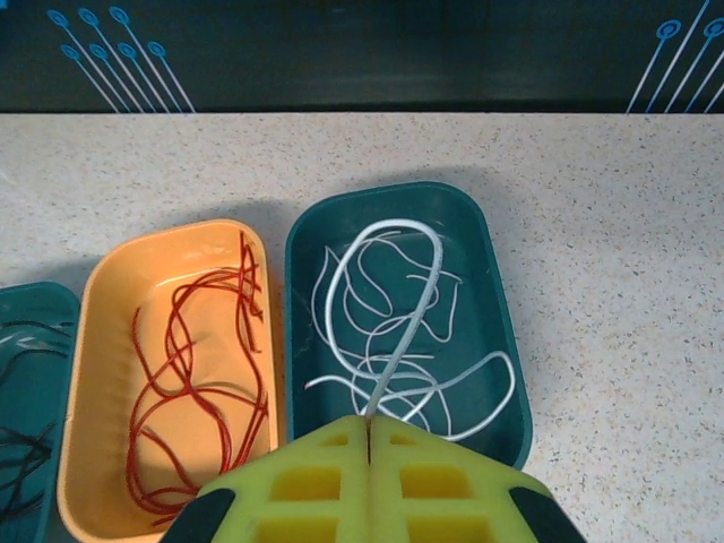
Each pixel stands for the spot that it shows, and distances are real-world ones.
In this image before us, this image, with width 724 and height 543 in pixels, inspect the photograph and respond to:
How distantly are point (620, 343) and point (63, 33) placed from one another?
0.633 meters

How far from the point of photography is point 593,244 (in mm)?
398

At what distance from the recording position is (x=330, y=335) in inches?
15.26

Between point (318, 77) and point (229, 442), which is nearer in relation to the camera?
point (229, 442)

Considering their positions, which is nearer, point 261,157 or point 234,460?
point 234,460

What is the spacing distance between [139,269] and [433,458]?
0.408 m

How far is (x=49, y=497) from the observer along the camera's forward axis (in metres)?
0.309

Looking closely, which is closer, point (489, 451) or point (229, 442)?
point (489, 451)

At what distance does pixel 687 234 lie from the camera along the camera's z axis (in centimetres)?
39.0

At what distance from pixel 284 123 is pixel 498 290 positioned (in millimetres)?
331

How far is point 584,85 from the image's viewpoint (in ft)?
1.452

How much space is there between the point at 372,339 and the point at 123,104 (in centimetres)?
45.1

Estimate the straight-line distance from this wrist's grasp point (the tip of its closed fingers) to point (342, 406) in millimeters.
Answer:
284

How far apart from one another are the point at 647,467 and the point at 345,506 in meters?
0.352

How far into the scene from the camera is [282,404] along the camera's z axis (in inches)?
12.58

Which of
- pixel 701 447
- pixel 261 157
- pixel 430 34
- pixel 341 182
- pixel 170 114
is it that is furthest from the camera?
pixel 170 114

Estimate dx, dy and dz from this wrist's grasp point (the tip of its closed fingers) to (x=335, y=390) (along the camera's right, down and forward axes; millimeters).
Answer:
(-25, 62, 280)

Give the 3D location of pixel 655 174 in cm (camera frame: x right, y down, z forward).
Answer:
(27.9, -9.7, 42.0)

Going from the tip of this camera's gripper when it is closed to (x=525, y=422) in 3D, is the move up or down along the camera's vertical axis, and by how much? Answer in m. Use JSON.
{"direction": "down", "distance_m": 0.059}

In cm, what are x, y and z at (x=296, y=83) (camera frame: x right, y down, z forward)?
(-7.4, -21.5, 49.2)

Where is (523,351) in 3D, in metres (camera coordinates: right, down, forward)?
(0.133, 0.063, 0.368)

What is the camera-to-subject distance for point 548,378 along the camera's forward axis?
0.356 metres

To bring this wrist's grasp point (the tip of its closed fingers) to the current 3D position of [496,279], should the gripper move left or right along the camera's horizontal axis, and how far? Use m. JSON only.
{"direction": "right", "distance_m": 0.097}

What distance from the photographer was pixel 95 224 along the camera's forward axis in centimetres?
49.5

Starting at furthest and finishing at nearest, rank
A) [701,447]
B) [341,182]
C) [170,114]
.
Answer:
[170,114]
[341,182]
[701,447]

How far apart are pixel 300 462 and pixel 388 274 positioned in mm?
344

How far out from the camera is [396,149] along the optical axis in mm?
477
